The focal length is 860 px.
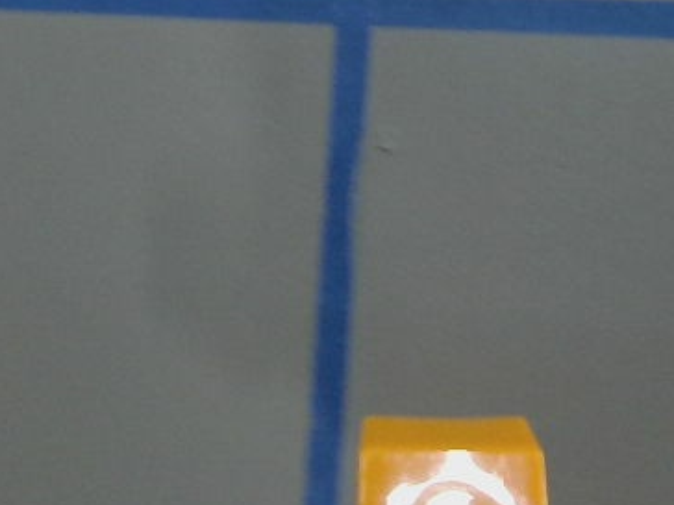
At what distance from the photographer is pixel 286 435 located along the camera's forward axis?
0.782ft

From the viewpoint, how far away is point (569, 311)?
22.4 cm

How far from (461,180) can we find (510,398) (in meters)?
0.059

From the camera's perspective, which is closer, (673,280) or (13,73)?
(673,280)

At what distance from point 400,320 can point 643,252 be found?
2.61 inches

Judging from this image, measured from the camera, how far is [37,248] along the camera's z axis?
0.823 ft

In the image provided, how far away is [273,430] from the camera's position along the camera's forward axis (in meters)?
0.239

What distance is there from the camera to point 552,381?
225 millimetres

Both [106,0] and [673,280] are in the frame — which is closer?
[673,280]

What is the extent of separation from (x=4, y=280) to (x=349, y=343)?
4.02 inches

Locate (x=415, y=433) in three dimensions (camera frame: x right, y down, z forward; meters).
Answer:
(0.013, 0.030, 0.145)

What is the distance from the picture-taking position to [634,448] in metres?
0.221

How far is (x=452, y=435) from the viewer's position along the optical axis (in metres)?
0.144

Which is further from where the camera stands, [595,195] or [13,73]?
[13,73]

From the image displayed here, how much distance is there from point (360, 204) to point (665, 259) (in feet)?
0.268

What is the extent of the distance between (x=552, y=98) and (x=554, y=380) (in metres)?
0.074

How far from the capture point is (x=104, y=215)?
0.811 ft

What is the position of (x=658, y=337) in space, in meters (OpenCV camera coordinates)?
(0.083, 0.022, 0.220)

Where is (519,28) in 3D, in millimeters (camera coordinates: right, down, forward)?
(49, -60, 224)

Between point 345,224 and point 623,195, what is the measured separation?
0.244ft

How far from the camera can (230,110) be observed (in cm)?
24.0
